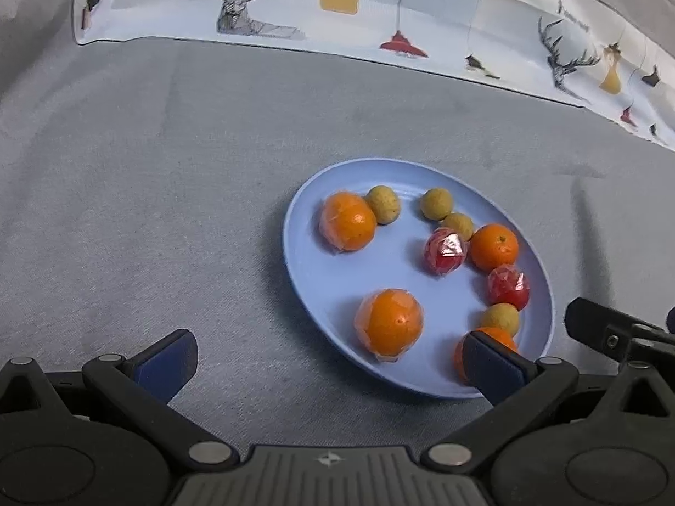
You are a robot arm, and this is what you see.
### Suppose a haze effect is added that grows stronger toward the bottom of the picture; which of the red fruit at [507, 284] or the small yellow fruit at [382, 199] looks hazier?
The red fruit

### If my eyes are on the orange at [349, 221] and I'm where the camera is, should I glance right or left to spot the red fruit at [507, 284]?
Right

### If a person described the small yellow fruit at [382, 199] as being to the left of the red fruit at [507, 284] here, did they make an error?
No

